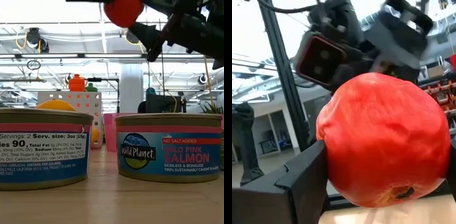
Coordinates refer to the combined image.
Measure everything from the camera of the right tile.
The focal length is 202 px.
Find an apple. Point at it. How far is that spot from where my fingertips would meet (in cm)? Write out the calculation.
Where the fingertips would meet: at (384, 147), depth ~ 10.9 cm
Apple: at (382, 140), depth ~ 8.5 cm
Forward = object depth - fingertip depth = 8.5 - 10.9 = -2.4 cm
Right of the fingertips ~ -0.3 cm
Down from the fingertips ~ -0.7 cm
Straight-line distance = sqrt(forward**2 + right**2 + down**2) = sqrt((-2.4)**2 + (-0.3)**2 + (-0.7)**2) = 2.5 cm
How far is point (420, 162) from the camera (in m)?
0.09
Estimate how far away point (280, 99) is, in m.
5.03
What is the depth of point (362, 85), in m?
0.10
